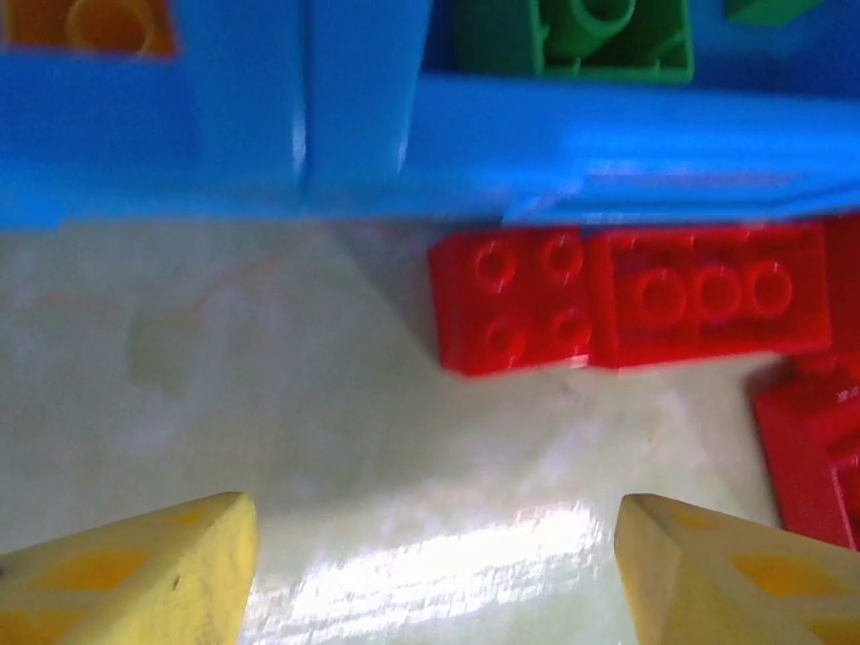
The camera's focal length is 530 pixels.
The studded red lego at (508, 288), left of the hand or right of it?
Right
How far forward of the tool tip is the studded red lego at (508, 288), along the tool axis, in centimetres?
Around 3.4 centimetres
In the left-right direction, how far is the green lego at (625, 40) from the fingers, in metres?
Right 0.035 metres
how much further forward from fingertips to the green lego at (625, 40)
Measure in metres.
Around 0.044 metres
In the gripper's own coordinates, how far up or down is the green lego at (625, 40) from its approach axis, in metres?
Up 0.071 metres
